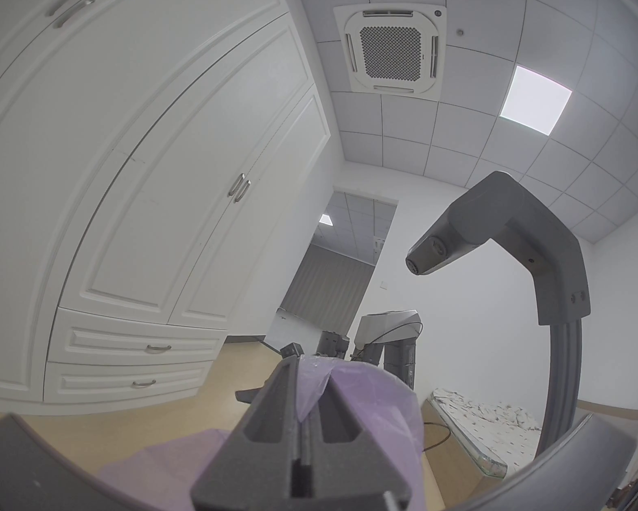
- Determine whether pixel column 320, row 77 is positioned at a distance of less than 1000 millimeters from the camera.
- No.
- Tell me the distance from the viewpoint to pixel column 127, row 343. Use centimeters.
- The depth is 49.8 centimeters.
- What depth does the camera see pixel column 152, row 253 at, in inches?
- Estimated at 20.8 inches.
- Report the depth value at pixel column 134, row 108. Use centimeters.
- It's roughly 33.0 centimeters from the lens.
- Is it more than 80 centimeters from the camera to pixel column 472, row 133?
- Yes.
